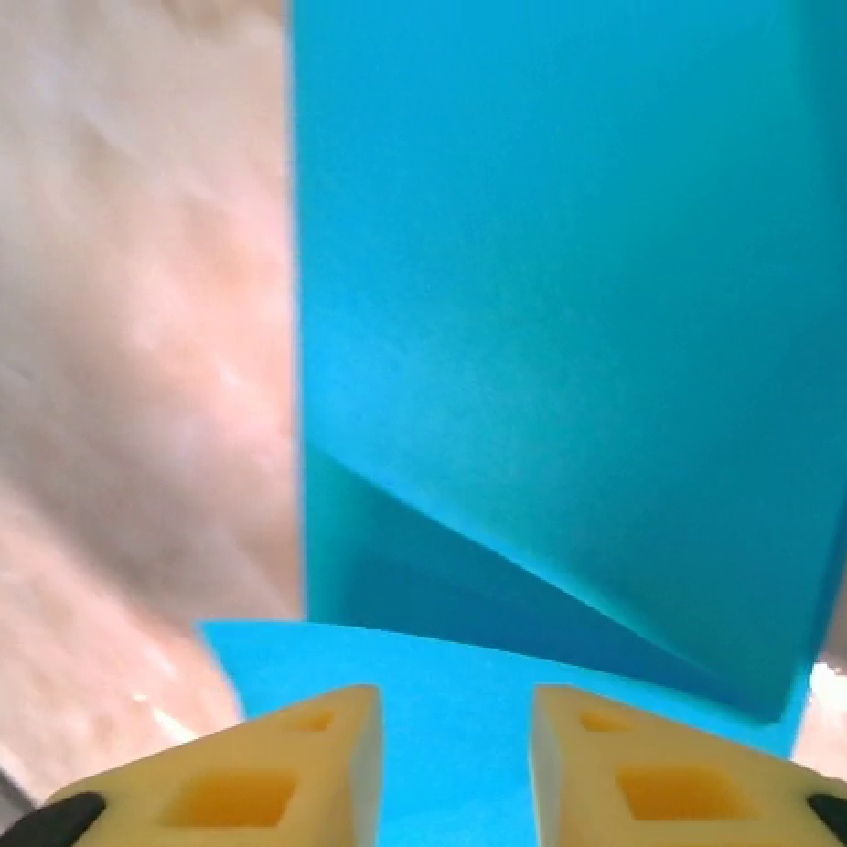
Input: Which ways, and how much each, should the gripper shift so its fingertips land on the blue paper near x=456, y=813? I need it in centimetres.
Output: 0.0 cm left, 6.0 cm down and 3.1 cm forward.
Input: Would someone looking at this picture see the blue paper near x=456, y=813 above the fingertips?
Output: No.
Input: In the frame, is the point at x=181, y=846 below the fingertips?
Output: Yes.
